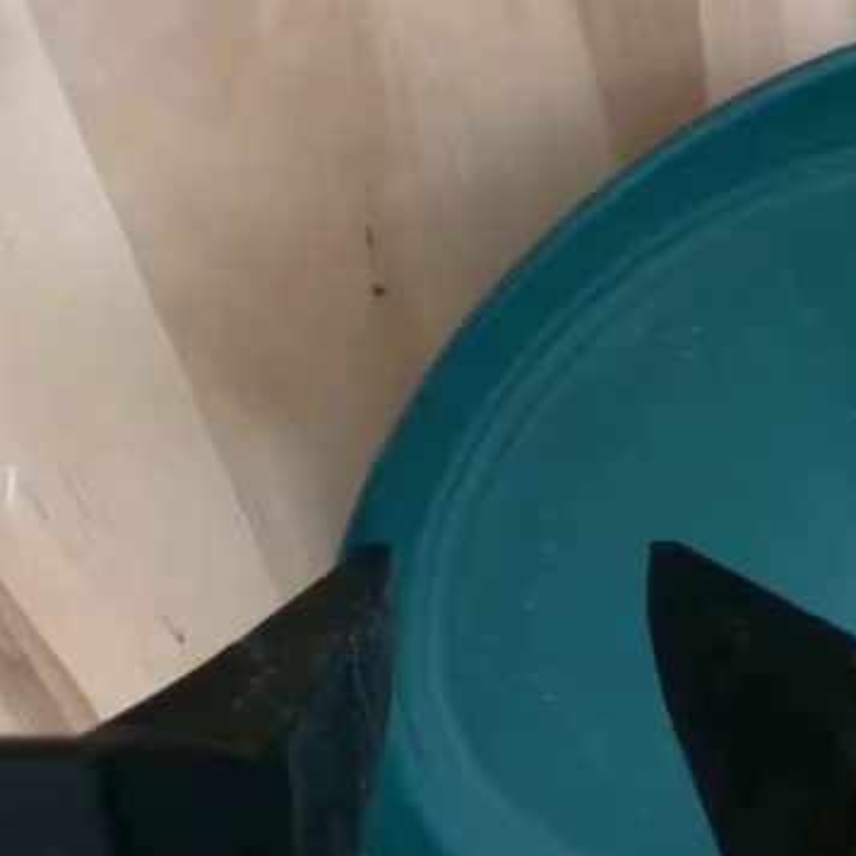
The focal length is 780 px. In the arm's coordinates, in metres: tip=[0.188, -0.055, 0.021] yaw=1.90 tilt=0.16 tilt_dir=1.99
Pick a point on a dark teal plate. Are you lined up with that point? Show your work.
Dark teal plate: at (847, 361)
Going straight down, the gripper lands at: (489, 481)
Offset right in the image ≈ 0.067 m
Offset up in the image ≈ 0.019 m
Image right, in the arm's axes = (cos(yaw), sin(yaw)) = (cos(1.90), sin(1.90)) = (-0.323, 0.946)
Image up, in the arm's axes = (-sin(yaw), cos(yaw)) = (-0.946, -0.323)
Move = offset right × image right + offset up × image up = 0.067 × (-0.323, 0.946) + 0.019 × (-0.946, -0.323) = (-0.040, 0.057) m
Target = tip + move = (0.188, -0.055) + (-0.040, 0.057) = (0.148, 0.002) m
Length of the move = √((-0.040)² + 0.057²) = 0.070 m
Lined up (within 0.02 m)? 0.070 ≥ 0.02, so no
